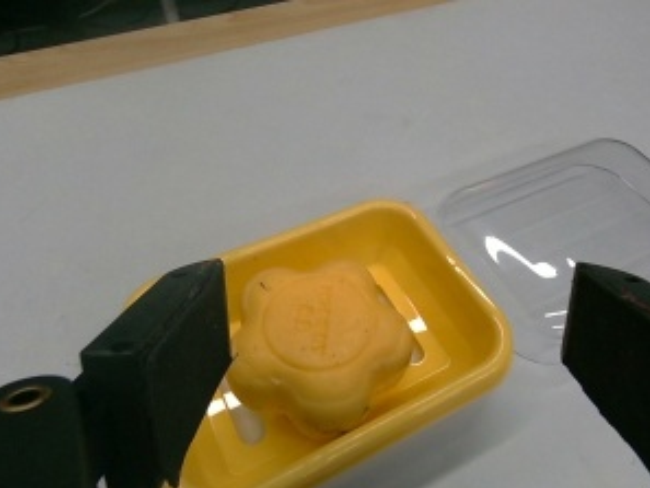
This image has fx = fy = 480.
The distance between the lens and the yellow rectangular plastic soap dish is 189 mm.
The distance from the yellow rectangular plastic soap dish at pixel column 456, row 296 to the orange flower-shaped soap bar at pixel column 322, row 333 is 62 mm.
The scene depth at the orange flower-shaped soap bar is 157 mm.
The estimated width of the orange flower-shaped soap bar is 59 mm.
